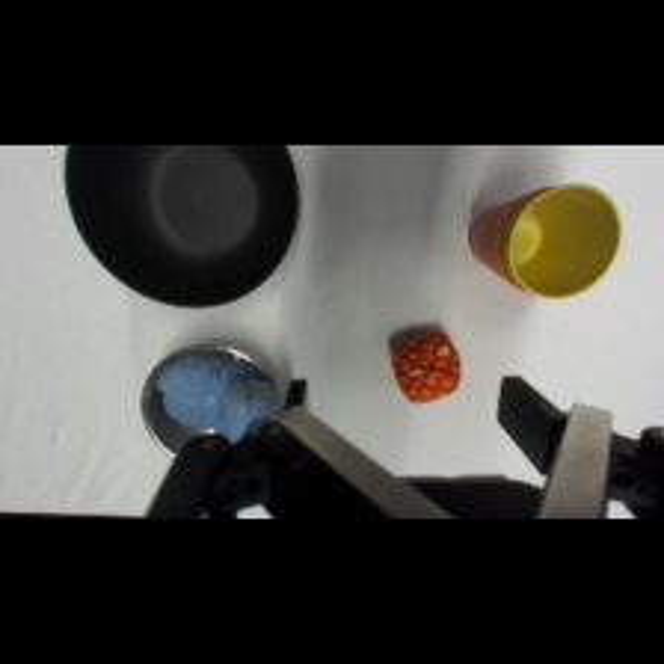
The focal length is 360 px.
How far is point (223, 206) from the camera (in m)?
0.33
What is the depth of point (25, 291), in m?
0.35
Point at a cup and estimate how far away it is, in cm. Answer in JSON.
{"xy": [549, 241], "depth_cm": 31.4}
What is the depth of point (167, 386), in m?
0.34
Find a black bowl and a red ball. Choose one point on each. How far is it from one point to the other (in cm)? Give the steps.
Black bowl: at (182, 220), depth ≈ 33.3 cm
Red ball: at (425, 366), depth ≈ 32.4 cm
Difference in the image plane ≈ 26.1 cm
Depth difference = 33.3 - 32.4 = 0.9 cm
Total distance = sqrt(difference in the image plane^2 + depth difference^2) = sqrt(26.1^2 + 0.9^2) = 26.1 cm
